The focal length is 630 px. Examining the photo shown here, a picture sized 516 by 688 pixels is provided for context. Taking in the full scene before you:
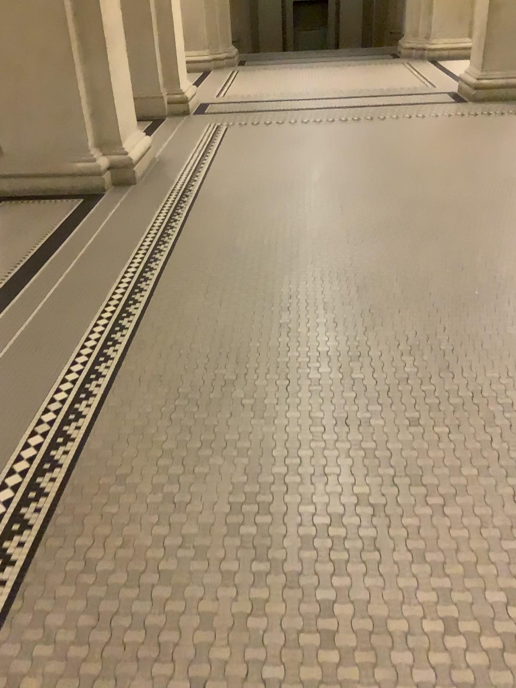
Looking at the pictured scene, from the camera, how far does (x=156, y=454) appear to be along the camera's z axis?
6.53ft

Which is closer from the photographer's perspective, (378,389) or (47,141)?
(378,389)

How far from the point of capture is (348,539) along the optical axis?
1.65 m

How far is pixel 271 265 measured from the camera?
10.7 feet

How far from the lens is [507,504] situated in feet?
5.68

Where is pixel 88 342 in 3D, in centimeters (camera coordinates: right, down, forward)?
(-71, -1, 263)

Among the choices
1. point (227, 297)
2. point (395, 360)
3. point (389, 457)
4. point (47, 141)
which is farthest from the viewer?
point (47, 141)

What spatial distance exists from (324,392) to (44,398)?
3.34ft

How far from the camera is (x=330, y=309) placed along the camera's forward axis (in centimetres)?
279

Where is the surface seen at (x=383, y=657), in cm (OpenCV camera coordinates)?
(27, 68, 137)

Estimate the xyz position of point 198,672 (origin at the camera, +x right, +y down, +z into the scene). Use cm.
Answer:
(-13, 71, 136)

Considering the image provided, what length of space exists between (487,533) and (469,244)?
2.09 metres

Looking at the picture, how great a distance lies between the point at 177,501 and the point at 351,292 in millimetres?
1487

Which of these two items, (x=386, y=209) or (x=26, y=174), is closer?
(x=386, y=209)

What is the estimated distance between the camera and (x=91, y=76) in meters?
4.28

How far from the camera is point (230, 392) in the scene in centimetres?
227

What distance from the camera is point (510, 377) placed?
2.27 m

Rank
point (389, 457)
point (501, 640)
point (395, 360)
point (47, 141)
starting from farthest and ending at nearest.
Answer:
1. point (47, 141)
2. point (395, 360)
3. point (389, 457)
4. point (501, 640)

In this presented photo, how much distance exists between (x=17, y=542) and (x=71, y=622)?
1.08ft

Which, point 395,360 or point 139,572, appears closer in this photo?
point 139,572

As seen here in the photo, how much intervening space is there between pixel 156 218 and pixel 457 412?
98.8 inches

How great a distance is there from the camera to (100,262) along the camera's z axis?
11.1 ft

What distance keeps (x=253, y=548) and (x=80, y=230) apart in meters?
2.78
